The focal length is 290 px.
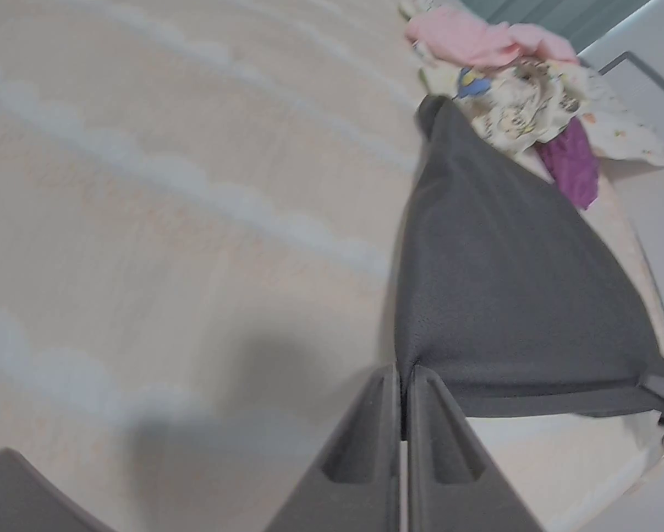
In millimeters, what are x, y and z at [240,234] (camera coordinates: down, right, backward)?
(-11, -34, -106)

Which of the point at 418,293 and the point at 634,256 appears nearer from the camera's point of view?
the point at 418,293

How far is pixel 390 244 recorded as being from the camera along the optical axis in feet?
0.449

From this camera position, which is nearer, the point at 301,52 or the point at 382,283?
the point at 382,283

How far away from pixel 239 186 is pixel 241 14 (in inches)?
5.49

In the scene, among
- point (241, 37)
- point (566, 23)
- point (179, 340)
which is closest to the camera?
point (179, 340)

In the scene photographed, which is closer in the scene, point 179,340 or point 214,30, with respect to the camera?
point 179,340

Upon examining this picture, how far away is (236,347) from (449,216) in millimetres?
119

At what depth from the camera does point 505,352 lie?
0.126m

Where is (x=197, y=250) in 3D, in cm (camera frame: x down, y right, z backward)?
(-0.4, -4.6, -9.7)

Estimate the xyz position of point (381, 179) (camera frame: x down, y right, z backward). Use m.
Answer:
(-0.047, 0.026, -0.151)

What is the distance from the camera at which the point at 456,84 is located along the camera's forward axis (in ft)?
0.672

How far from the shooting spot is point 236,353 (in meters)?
0.091

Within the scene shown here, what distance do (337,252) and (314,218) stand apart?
1.7 centimetres

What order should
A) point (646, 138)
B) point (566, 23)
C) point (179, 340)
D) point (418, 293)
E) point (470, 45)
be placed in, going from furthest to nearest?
1. point (566, 23)
2. point (646, 138)
3. point (470, 45)
4. point (418, 293)
5. point (179, 340)

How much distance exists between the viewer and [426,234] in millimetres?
134

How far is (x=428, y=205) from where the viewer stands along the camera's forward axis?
142 millimetres

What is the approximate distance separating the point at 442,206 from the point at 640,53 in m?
1.582

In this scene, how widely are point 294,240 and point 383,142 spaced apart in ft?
0.311

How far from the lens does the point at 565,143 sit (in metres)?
0.287

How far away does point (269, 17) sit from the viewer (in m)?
0.159

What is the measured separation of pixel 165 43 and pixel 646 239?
3.568 ft

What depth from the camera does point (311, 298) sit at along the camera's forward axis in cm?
10.9
